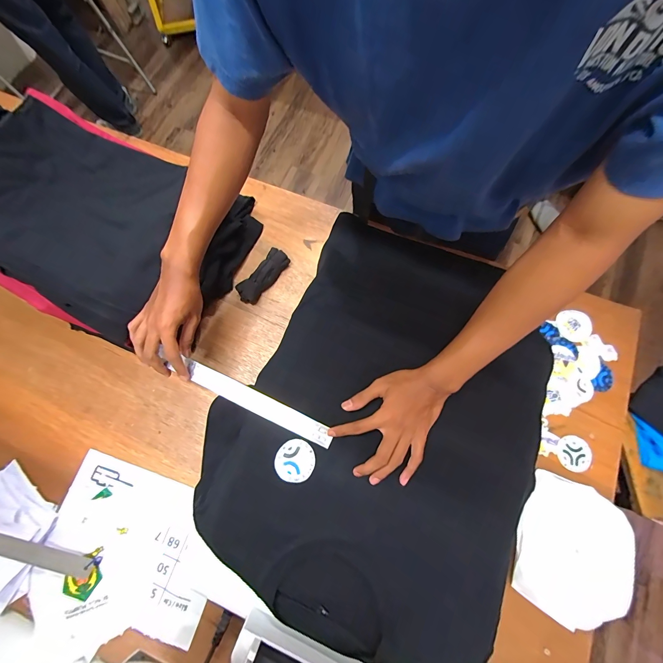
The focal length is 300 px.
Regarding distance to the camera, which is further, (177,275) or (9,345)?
(9,345)

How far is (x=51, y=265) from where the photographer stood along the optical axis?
1.787 feet

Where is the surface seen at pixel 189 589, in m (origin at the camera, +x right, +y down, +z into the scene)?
(-0.227, 0.414, 0.484)

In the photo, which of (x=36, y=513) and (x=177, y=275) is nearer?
(x=177, y=275)

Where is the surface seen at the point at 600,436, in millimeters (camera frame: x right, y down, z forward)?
(482, 188, 541)

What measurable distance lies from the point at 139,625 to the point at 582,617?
2.186 ft

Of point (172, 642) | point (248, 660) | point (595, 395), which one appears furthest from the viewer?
point (595, 395)

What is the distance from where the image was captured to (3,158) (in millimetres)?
577

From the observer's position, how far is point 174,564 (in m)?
0.496

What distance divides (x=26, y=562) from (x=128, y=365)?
1.092 feet

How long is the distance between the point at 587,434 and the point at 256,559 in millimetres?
594

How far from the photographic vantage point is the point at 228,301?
0.624 meters

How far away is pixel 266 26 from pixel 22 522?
2.492 feet

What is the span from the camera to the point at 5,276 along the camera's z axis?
0.546m

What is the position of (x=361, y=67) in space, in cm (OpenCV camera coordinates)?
(2.9, -25.5, 29.2)

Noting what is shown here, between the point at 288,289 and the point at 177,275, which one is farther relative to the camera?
the point at 288,289

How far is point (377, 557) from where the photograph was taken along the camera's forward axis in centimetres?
41.8

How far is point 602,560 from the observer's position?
0.470 m

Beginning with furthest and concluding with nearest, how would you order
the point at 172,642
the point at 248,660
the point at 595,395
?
1. the point at 595,395
2. the point at 172,642
3. the point at 248,660

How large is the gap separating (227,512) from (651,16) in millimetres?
612

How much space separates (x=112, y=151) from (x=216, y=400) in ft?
1.935

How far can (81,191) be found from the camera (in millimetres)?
614

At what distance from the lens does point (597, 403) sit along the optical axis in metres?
0.561
